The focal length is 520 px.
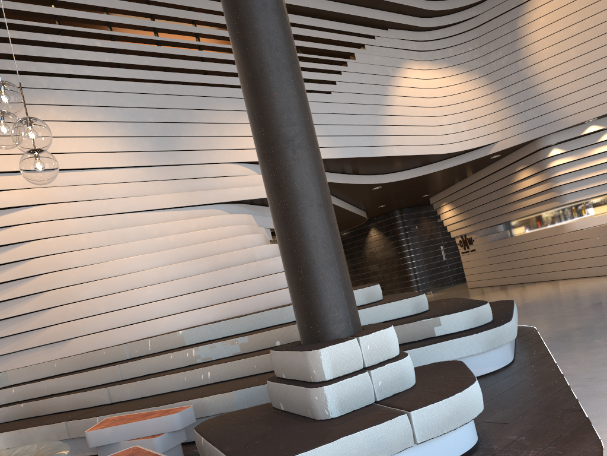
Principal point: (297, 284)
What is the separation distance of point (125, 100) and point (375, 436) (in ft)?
17.5

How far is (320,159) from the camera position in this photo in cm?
308

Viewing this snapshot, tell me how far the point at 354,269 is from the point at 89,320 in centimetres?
1271

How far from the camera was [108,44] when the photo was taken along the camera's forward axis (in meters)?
6.17

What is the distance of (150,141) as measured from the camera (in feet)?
20.7

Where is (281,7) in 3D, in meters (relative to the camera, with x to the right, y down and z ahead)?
(-0.09, -1.62, 3.06)

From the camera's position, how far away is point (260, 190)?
704cm

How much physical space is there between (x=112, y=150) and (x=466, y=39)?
23.8 feet

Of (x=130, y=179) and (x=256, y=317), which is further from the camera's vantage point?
(x=130, y=179)

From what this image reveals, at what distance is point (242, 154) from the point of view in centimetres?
708

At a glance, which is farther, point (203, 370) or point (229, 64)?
point (229, 64)

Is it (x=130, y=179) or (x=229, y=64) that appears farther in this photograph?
(x=229, y=64)

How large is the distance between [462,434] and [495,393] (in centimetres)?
115

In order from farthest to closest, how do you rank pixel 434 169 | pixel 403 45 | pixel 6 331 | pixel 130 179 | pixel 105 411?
pixel 434 169
pixel 403 45
pixel 130 179
pixel 6 331
pixel 105 411

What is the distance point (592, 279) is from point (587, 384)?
274 inches

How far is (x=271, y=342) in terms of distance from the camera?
193 inches

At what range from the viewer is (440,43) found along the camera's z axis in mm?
9929

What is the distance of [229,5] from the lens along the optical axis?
3.05 meters

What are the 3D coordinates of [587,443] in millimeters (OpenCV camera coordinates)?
(1394, 762, 2515)

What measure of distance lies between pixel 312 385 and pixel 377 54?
793 centimetres

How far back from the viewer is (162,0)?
22.1ft

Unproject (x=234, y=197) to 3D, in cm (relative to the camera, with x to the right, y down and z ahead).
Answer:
(-82, -113, 680)

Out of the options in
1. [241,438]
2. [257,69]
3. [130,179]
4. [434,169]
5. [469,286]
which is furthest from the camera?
[469,286]
